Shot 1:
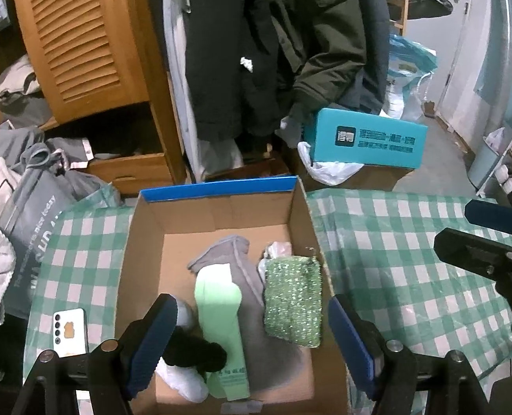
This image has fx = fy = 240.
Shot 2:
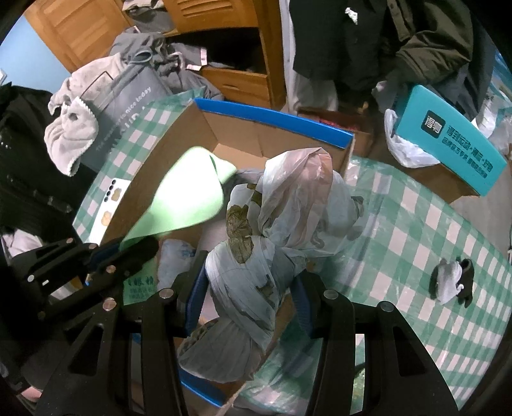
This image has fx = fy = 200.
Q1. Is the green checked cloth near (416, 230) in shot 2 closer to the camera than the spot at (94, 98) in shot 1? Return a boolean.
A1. True

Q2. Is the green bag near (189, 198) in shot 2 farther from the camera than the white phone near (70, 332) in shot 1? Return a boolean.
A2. False

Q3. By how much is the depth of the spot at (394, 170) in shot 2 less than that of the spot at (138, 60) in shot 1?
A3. 254 millimetres.

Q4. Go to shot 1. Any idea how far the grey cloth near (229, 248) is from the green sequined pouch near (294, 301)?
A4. About 112 millimetres.

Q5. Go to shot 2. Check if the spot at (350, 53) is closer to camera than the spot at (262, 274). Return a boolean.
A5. False

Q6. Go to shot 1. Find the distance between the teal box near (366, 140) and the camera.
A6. About 550 millimetres.

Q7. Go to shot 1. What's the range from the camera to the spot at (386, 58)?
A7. About 427 millimetres.

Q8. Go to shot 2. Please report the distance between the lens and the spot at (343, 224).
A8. About 94 millimetres.

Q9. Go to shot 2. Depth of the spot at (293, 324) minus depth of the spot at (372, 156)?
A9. About -311 millimetres.

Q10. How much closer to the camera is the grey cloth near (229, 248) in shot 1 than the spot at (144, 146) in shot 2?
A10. 89 millimetres.

